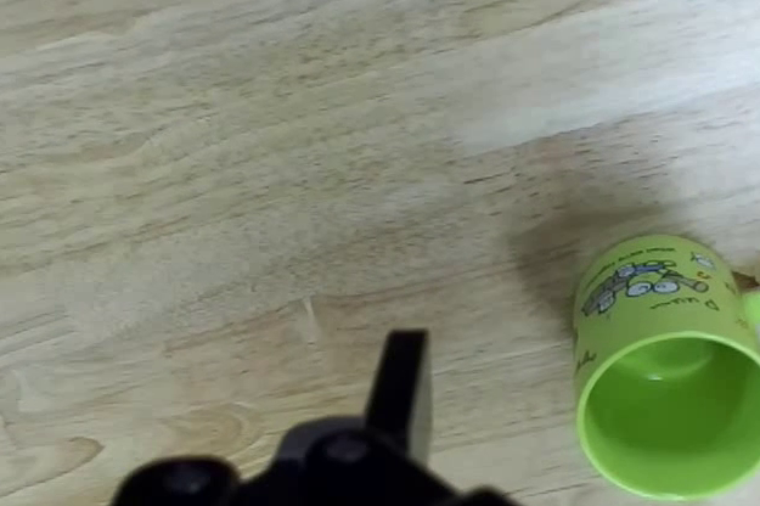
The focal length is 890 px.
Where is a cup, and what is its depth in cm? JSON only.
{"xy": [682, 384], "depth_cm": 43.1}
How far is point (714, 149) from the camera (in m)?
0.413
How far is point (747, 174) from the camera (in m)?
0.417
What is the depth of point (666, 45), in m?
0.393
